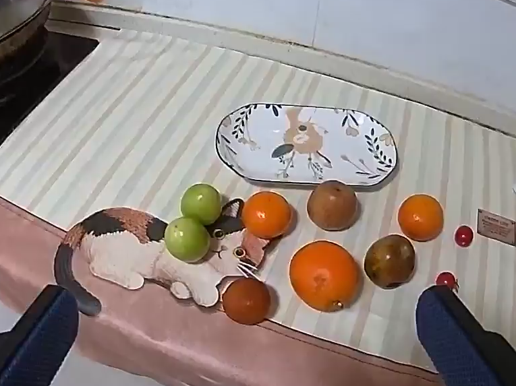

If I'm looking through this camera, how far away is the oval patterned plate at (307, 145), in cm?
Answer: About 64.1cm
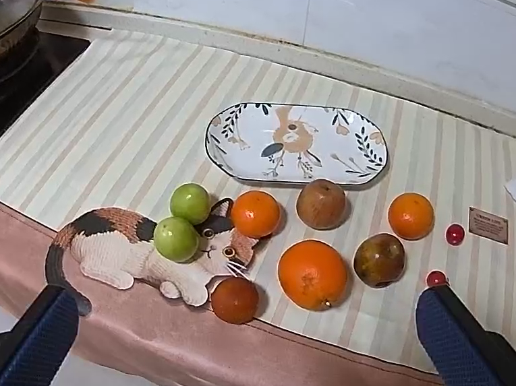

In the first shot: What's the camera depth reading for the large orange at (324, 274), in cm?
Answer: About 44.1cm
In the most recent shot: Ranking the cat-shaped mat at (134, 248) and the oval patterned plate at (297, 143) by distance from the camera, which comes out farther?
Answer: The oval patterned plate
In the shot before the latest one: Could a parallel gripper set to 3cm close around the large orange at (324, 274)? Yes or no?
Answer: No
